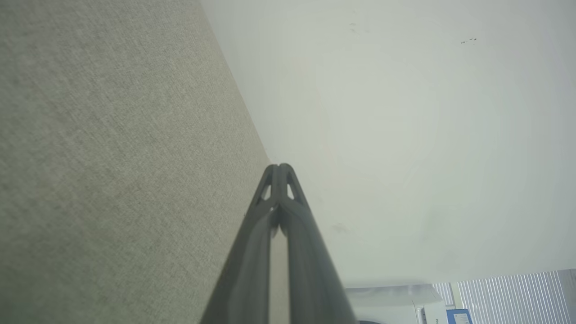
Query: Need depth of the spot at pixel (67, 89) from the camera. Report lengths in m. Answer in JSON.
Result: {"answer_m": 0.128}
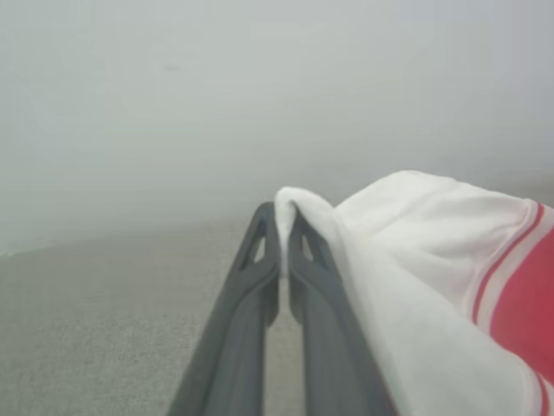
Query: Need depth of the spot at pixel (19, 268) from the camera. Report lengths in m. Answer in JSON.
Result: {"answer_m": 0.435}
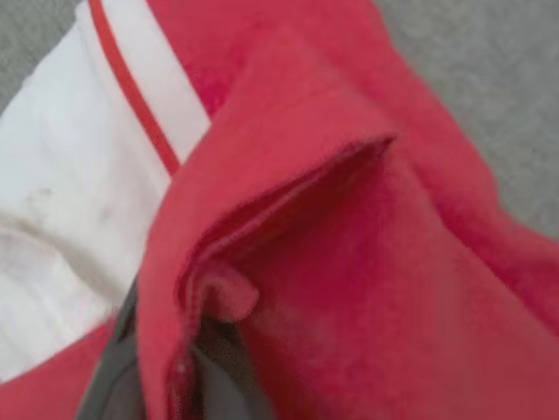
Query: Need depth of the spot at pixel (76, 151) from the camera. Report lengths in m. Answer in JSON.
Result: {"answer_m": 0.121}
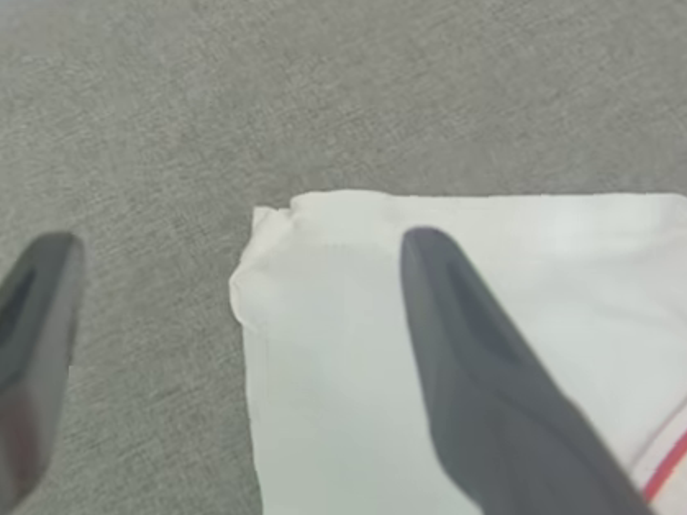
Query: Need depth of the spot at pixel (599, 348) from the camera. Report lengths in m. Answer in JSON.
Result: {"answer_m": 0.230}
